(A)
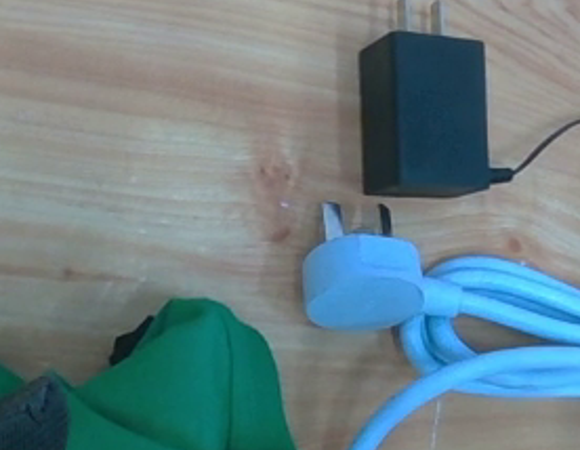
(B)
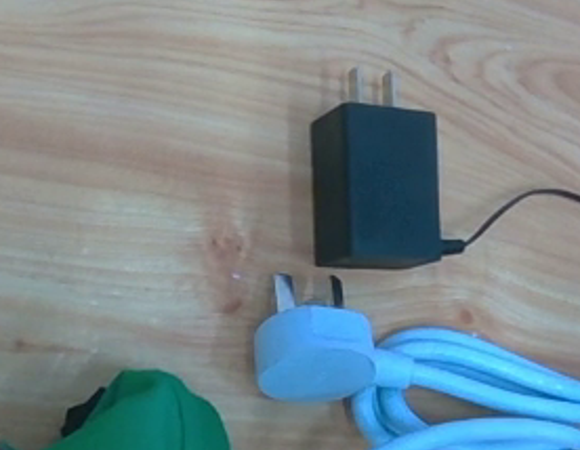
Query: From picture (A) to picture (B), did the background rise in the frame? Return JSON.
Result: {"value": "no"}
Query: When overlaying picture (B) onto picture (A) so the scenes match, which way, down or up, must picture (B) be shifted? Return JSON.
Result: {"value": "up"}
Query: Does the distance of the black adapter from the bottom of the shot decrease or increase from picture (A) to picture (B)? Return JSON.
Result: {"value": "decrease"}
